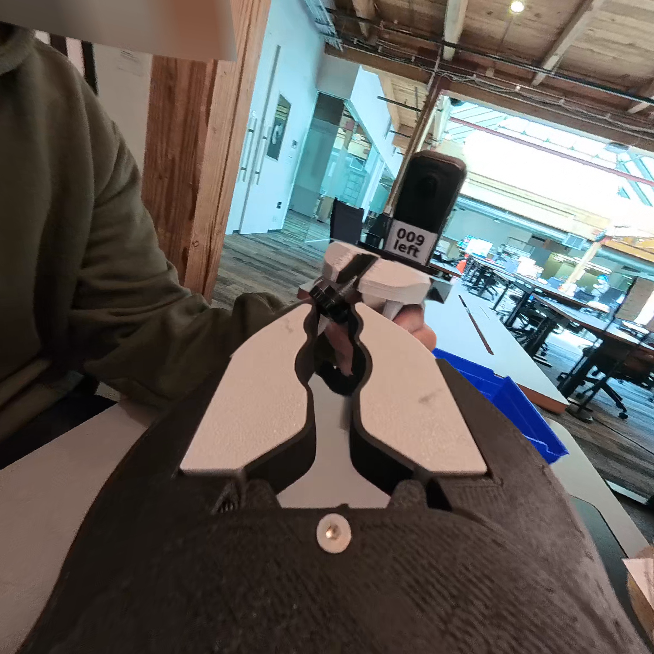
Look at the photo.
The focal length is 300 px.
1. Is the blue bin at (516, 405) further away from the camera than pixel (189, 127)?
no
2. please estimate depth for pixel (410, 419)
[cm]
7.4 centimetres
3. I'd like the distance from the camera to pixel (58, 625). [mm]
44 millimetres
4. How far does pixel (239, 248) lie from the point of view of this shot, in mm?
3960 millimetres
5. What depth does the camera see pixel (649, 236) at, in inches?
188.9 inches
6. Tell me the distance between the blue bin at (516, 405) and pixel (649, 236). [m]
6.778 metres
